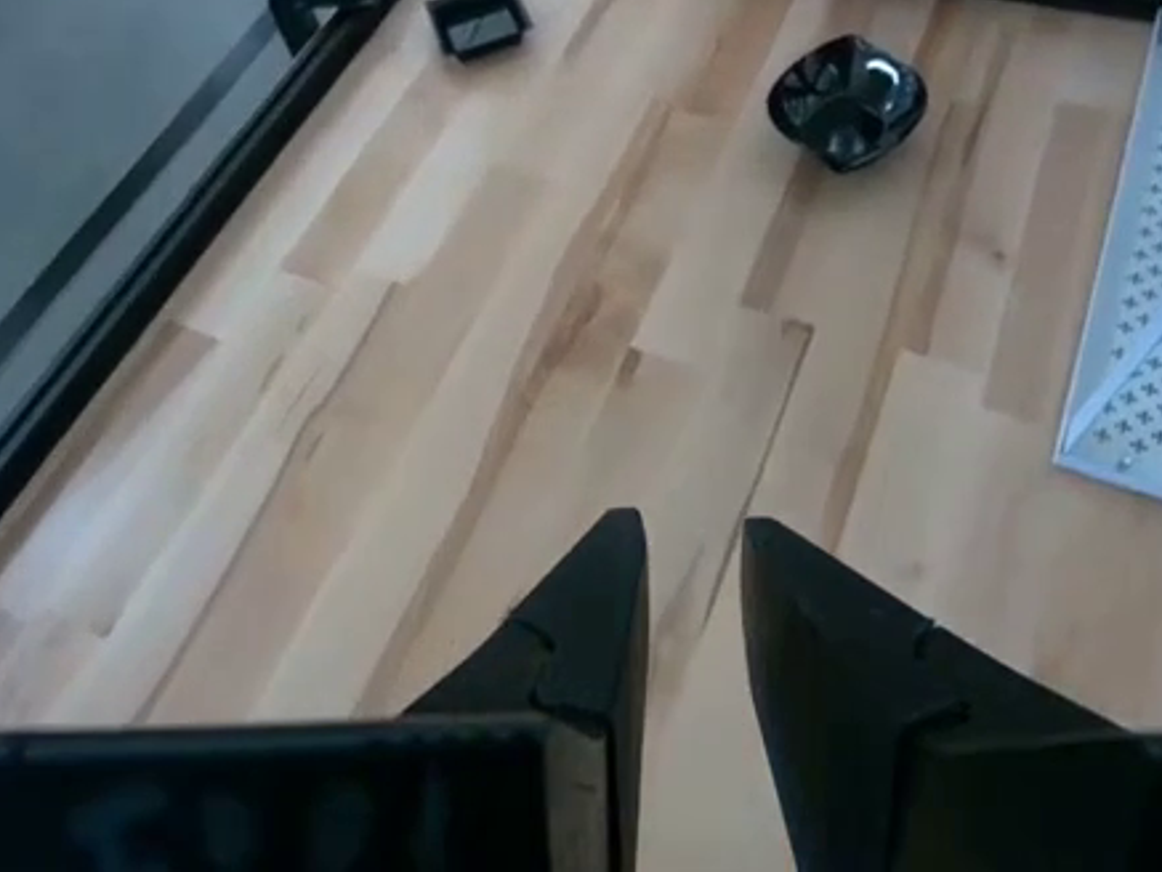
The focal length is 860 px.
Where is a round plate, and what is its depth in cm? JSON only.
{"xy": [846, 99], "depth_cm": 48.7}
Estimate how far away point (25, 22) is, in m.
2.092
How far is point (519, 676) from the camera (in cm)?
6.5
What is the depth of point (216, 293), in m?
0.502
